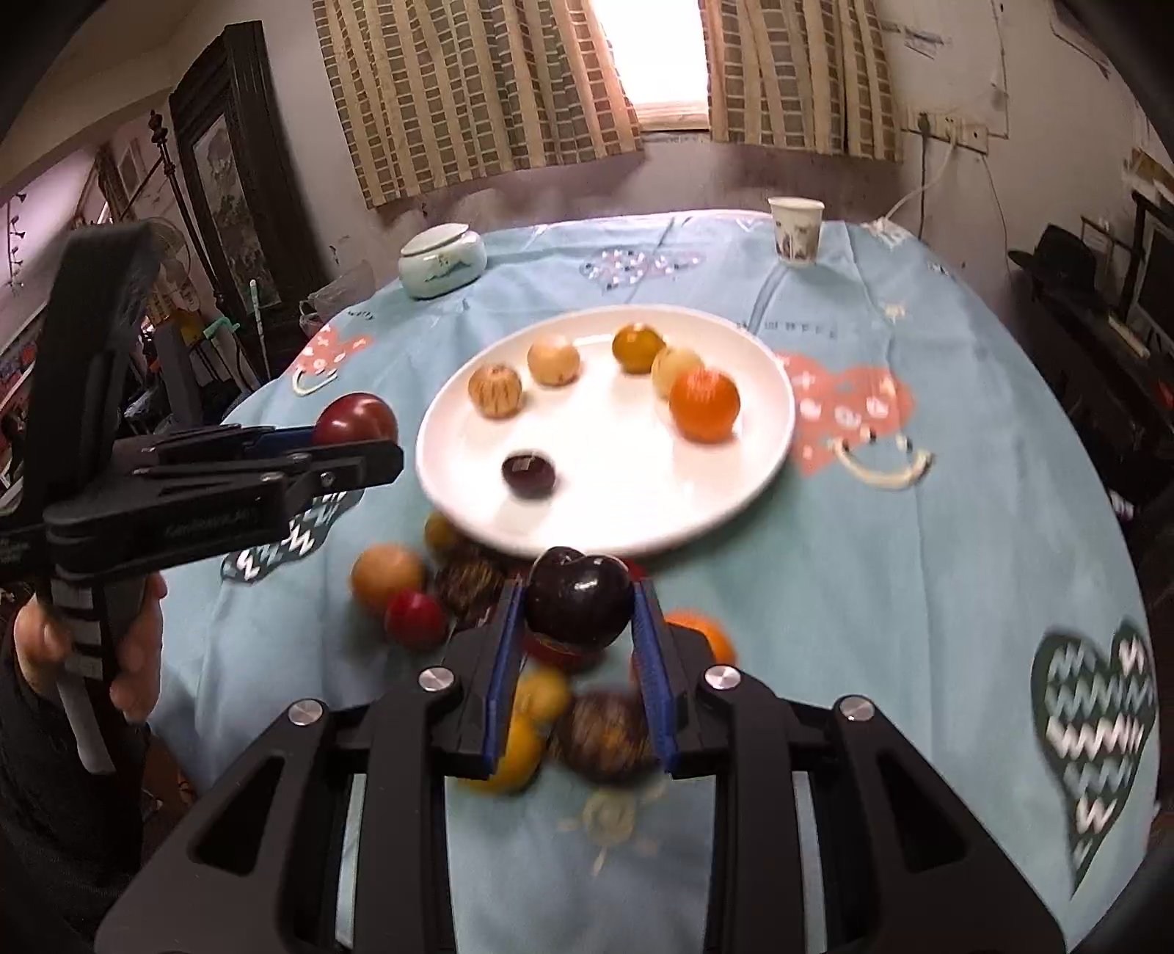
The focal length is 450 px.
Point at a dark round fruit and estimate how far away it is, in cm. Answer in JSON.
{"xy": [527, 475], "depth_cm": 26.0}
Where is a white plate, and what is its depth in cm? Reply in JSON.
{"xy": [633, 488], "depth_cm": 27.1}
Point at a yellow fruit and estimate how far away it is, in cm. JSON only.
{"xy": [544, 690], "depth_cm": 17.9}
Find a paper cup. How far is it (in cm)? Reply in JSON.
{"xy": [797, 216], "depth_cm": 42.9}
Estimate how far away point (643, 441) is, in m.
0.298
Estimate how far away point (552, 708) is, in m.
0.176
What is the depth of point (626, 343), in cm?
33.5
